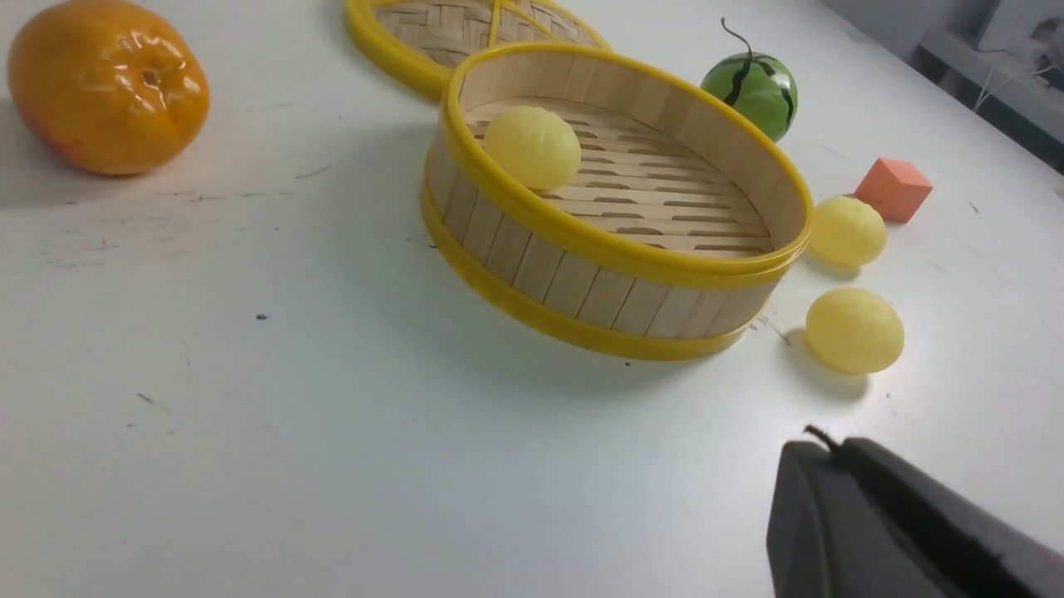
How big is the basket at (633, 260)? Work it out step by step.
Physical size ≈ 19.3 cm
Opposite edges: (437, 131), (780, 278)
Apparent size = sqrt((780 - 437)^2 + (278 - 131)^2) = 373 px
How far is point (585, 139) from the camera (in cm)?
46.3
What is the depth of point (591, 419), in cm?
35.1
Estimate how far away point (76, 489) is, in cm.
25.4
